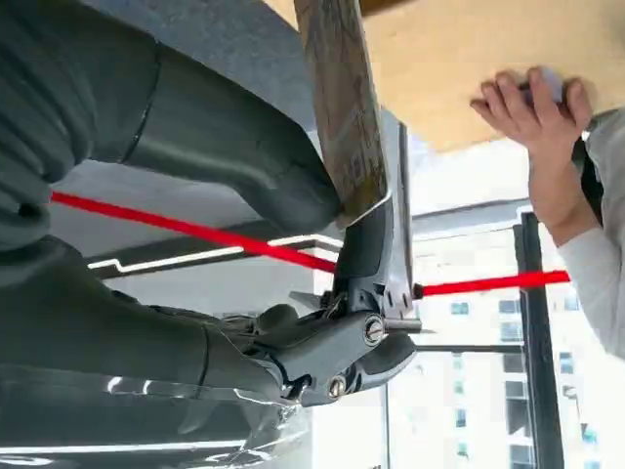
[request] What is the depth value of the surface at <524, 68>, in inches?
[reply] About 18.4in.
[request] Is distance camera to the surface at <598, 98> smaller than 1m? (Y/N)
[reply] Y.
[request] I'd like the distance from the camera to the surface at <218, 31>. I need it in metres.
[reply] About 1.504m.
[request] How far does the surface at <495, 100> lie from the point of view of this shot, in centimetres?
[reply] About 51.1cm.
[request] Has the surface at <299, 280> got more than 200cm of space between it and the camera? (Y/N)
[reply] Y.
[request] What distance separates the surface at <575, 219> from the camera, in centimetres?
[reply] About 71.7cm.
